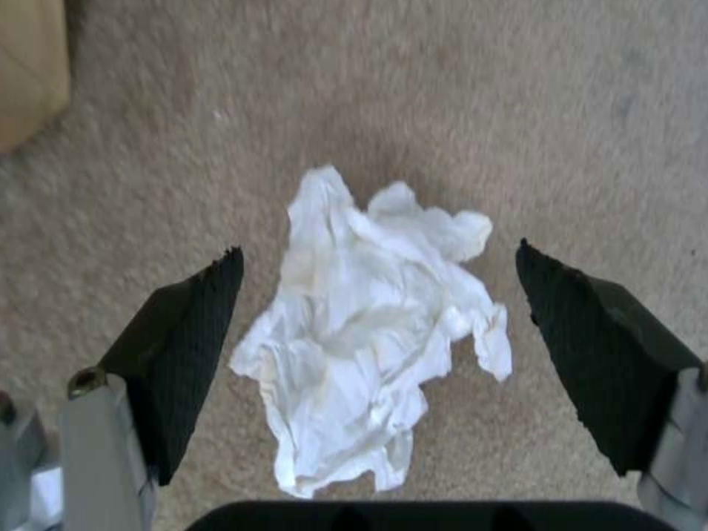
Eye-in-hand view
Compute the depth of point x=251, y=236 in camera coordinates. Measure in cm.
14.3 cm
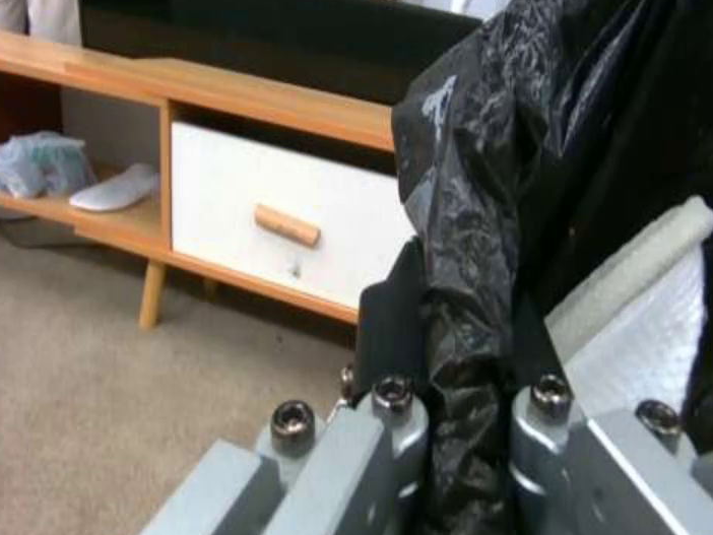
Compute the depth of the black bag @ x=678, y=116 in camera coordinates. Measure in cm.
15.9 cm
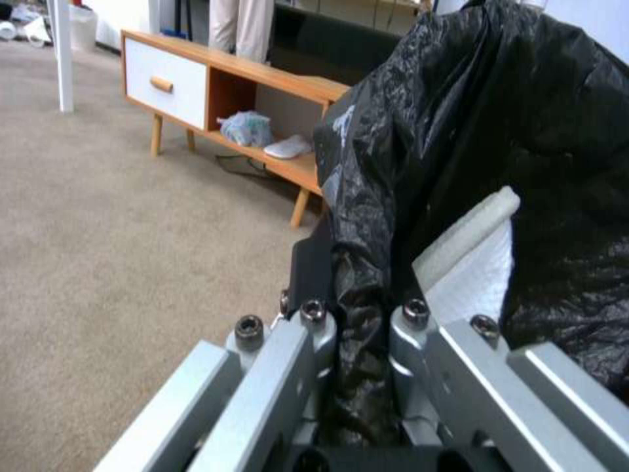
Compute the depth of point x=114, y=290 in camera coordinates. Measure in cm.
74.6 cm
